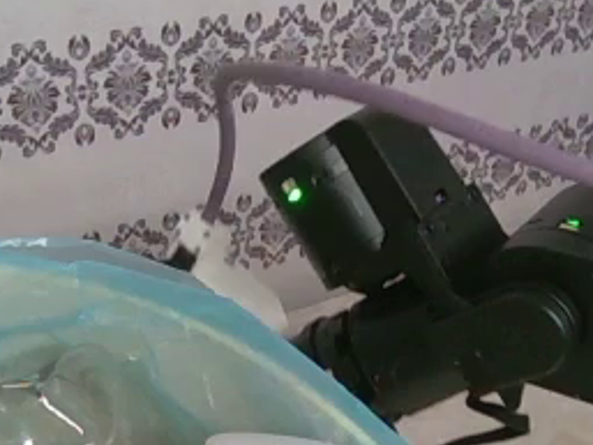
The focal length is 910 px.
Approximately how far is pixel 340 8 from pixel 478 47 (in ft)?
0.476

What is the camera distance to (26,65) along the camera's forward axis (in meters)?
0.529

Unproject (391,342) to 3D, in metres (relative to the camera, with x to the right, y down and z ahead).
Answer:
(0.039, 0.050, 0.373)

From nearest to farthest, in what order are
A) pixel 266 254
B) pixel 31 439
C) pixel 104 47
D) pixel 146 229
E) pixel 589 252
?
pixel 31 439, pixel 589 252, pixel 104 47, pixel 146 229, pixel 266 254

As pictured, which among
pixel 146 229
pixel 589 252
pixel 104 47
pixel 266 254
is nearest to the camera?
pixel 589 252

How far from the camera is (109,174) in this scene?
593 millimetres

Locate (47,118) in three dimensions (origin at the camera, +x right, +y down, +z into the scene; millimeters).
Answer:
(-149, -61, 551)

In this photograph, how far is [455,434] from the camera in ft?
2.022

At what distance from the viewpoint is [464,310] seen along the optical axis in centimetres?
34.3

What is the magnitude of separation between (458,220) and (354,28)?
0.318 metres

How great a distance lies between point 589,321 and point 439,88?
1.420 feet

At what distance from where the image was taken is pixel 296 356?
0.202 m

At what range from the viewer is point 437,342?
0.356 metres

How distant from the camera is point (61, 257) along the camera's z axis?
228 mm

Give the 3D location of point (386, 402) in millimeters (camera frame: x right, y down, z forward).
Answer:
(38, 77, 381)

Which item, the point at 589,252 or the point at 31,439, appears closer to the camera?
the point at 31,439

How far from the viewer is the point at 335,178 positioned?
1.191 ft

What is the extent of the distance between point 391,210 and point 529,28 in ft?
1.458

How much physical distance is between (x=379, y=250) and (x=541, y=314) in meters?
0.074

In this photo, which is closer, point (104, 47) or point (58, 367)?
point (58, 367)

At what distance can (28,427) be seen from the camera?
0.625 ft

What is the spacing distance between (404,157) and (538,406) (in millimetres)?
355
